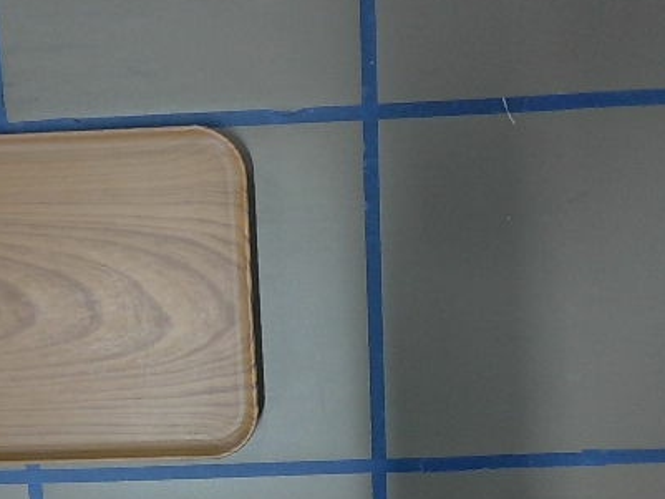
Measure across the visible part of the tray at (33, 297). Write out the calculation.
Physical span: about 22.3 cm
Opposite edges: (14, 136), (27, 459)
Span in pixels = sqrt((27 - 14)^2 + (459 - 136)^2) = 323 px
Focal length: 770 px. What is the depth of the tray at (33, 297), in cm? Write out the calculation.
Distance from the camera = focal length * physical span / span in pixels = 770 * 22.3 / 323 = 53.2 cm
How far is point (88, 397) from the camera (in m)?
0.53
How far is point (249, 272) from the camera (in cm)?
51.0
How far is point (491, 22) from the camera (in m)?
0.49
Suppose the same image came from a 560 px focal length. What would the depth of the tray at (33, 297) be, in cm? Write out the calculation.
Distance from the camera = focal length * physical span / span in pixels = 560 * 22.3 / 323 = 38.7 cm
